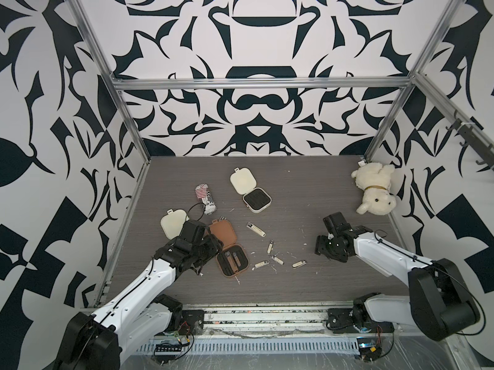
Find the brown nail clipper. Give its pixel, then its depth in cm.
(227, 254), 88.2 cm
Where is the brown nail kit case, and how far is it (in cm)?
(232, 261), 86.7 cm
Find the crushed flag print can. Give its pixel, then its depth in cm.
(202, 191), 105.0 cm
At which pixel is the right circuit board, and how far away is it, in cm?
(369, 351), 72.1 cm
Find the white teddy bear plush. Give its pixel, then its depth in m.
(373, 178), 1.030 m
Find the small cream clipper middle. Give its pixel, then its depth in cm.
(278, 260), 88.0 cm
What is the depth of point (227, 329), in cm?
74.5
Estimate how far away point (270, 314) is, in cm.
77.8
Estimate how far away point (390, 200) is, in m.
0.976
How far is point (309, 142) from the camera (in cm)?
121.8
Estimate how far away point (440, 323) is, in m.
0.415
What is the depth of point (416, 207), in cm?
93.3
